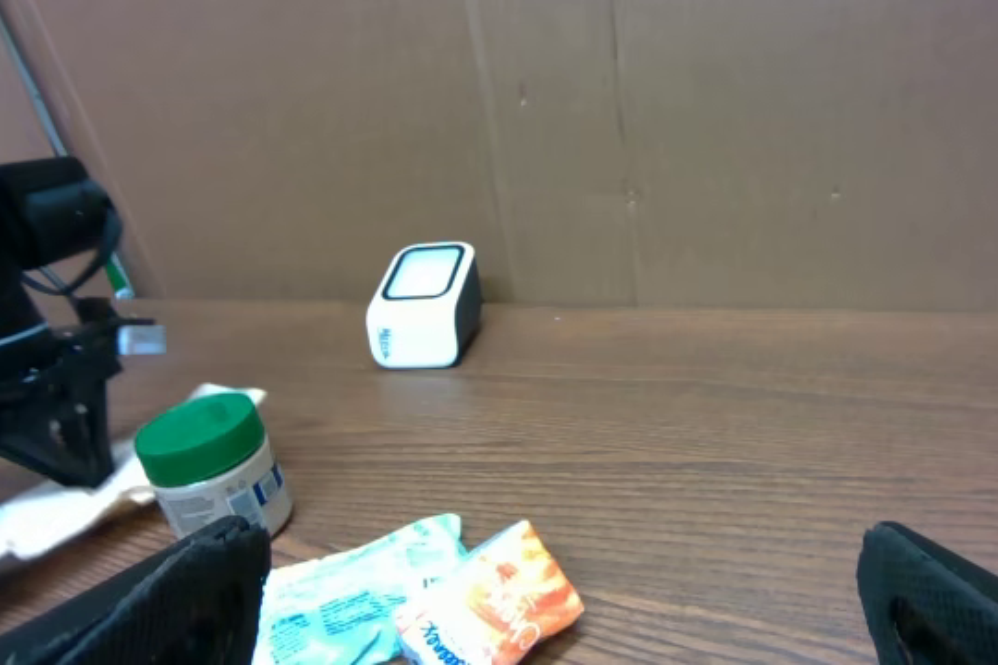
(1) After a horizontal flip (left swapped with right), which half of the image would the jar be in, right or left?
Solution: right
(2) Cropping slivers off the image's lower edge, which object is lost sooner, the orange packet seen at (503, 601) or the jar?
Solution: the orange packet
(3) Which way should I slide the picture under the crop box to centre the jar, left or right?
Solution: right
